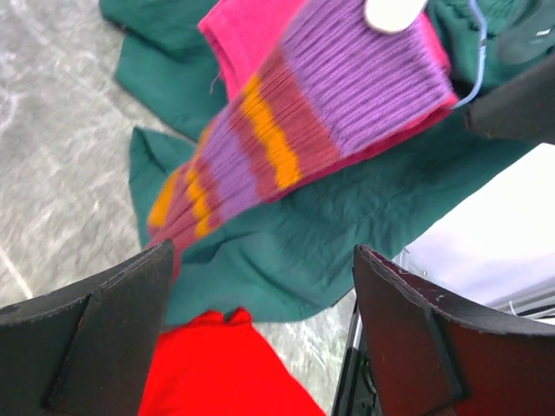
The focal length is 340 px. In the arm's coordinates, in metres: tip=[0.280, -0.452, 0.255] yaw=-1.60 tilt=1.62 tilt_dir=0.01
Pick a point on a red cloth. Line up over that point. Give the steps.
Red cloth: pixel (214, 367)
Going straight down, the gripper lands at: (124, 382)
Offset right in the picture ≈ 0.064 m
Offset up in the picture ≈ 0.013 m
Picture right, in the arm's axes = (cos(yaw), sin(yaw)) = (cos(-1.60), sin(-1.60)) = (-0.029, -1.000)
Picture up, in the arm's axes = (-sin(yaw), cos(yaw)) = (1.000, -0.029)
Move = offset right × picture right + offset up × picture up = 0.064 × (-0.029, -1.000) + 0.013 × (1.000, -0.029) = (0.011, -0.064) m
Target = tip + move = (0.280, -0.452) + (0.011, -0.064) = (0.291, -0.516) m
Distance to move = √(0.011² + (-0.064)²) = 0.065 m
Lined up before the move (within 0.02 m)? 0.065 ≥ 0.02, so no
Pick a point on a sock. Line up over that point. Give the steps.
Sock: pixel (241, 29)
Going straight down, the gripper lands at: (124, 382)
Offset right in the picture ≈ -0.023 m, after correcting for the viewing angle (in raw pixels, the point is right of the landing spot)
Offset up in the picture ≈ 0.319 m
Picture right, in the arm's axes = (cos(yaw), sin(yaw)) = (cos(-1.60), sin(-1.60)) = (-0.029, -1.000)
Picture up, in the arm's axes = (-sin(yaw), cos(yaw)) = (1.000, -0.029)
Move = offset right × picture right + offset up × picture up = -0.023 × (-0.029, -1.000) + 0.319 × (1.000, -0.029) = (0.320, 0.014) m
Target = tip + move = (0.280, -0.452) + (0.320, 0.014) = (0.600, -0.438) m
Distance to move = √(0.320² + 0.014²) = 0.320 m
Lined up before the move (within 0.02 m)? 0.320 ≥ 0.02, so no
